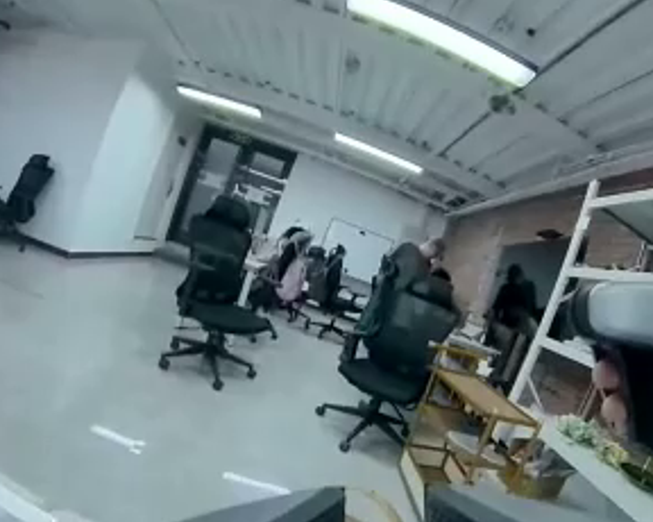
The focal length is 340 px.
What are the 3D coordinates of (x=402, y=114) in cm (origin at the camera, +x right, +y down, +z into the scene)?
(84.4, -174.0, 385.7)

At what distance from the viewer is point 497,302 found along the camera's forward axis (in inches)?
103.38

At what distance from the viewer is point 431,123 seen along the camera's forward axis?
3.761 metres

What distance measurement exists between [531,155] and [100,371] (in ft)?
14.031

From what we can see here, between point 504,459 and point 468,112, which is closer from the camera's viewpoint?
point 504,459

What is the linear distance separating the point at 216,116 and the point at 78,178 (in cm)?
235.1

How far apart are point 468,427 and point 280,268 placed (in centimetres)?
231.0

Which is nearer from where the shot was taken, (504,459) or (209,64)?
(504,459)

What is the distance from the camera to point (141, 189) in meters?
4.938

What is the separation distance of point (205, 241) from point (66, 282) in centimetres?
178.3

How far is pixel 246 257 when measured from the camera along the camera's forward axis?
262.6 centimetres

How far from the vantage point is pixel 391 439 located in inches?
80.77

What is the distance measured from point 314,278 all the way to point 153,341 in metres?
2.344

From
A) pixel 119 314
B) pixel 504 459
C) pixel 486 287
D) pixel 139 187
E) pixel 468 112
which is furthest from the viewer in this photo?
pixel 139 187

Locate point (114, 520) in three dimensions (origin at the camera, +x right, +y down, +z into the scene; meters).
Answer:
(-0.743, 0.814, 0.865)

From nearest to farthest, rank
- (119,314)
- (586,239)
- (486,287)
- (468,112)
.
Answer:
1. (586,239)
2. (119,314)
3. (468,112)
4. (486,287)

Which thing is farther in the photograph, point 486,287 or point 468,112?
point 486,287

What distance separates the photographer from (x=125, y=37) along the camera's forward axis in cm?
363.5

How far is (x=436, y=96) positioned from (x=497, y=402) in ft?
9.770

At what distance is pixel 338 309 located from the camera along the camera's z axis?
4343 mm

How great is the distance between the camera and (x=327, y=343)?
159.99 inches

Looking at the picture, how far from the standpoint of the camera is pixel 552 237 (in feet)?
7.149

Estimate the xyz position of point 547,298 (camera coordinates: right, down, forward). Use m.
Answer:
(1.469, 0.217, 1.971)
